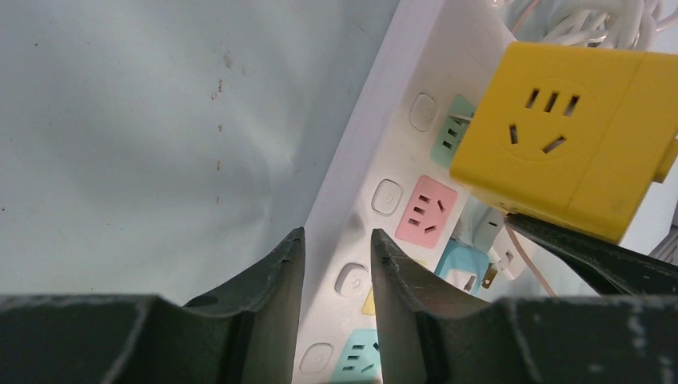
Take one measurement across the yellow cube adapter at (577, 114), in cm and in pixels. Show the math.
Real span ~ 5.9 cm
Edges: (546, 220), (597, 48)
Apparent span = sqrt((597 - 546)**2 + (220 - 48)**2) = 179 px
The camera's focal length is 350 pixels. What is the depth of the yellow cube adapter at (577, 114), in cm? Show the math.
Distance from the camera = focal length * real span / apparent span = 350 * 5.9 / 179 = 11.5 cm
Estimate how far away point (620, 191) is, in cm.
10.1
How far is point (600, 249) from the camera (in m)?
0.115
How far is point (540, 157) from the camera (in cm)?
11.5
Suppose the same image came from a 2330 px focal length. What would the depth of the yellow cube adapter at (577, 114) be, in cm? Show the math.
Distance from the camera = focal length * real span / apparent span = 2330 * 5.9 / 179 = 76.8 cm
